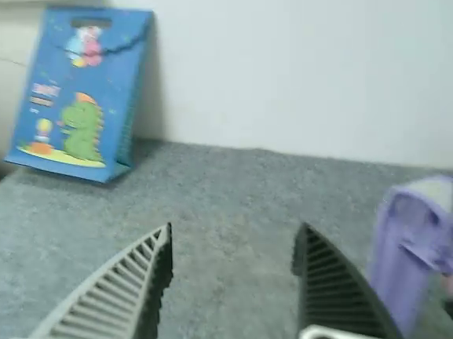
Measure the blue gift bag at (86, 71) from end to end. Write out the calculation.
Actual span ≈ 26.1 cm
Edge pixels: (65, 173), (99, 8)
Span in the image = √((99 − 65)² + (173 − 8)²) = 168 px
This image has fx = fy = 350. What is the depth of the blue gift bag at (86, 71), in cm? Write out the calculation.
Depth = focal length × actual span ÷ span in the image = 350 × 26.1 ÷ 168 = 54.4 cm
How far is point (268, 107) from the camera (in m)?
0.549
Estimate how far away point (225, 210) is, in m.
0.462
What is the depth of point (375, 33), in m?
0.455
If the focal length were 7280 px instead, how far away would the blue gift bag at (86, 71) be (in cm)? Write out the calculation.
Depth = focal length × actual span ÷ span in the image = 7280 × 26.1 ÷ 168 = 1131.0 cm
